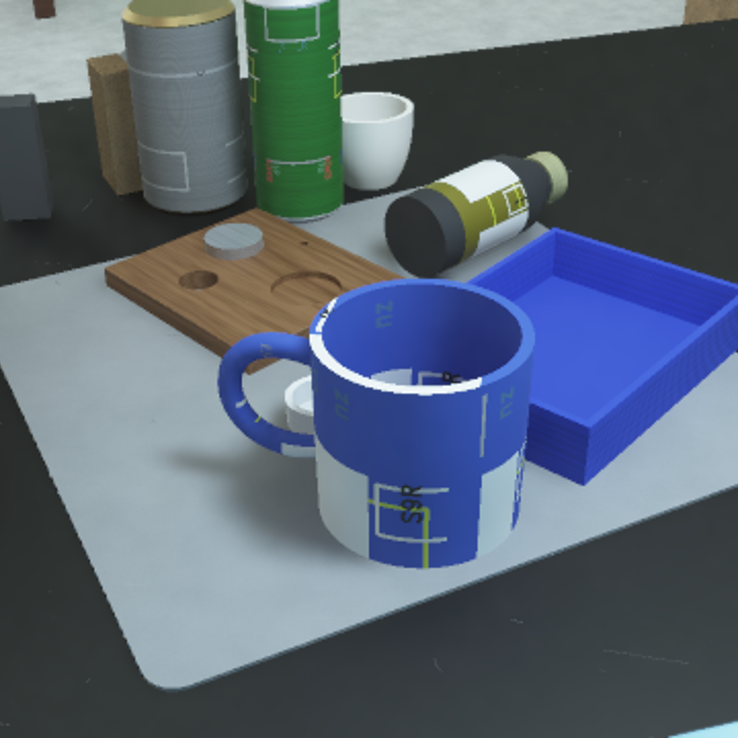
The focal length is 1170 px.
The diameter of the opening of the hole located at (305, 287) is 3.7 centimeters.
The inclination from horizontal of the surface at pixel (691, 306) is 90°.
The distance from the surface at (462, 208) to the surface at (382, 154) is 11.8 centimeters.
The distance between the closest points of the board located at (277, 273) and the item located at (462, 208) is 1.9 centimeters.
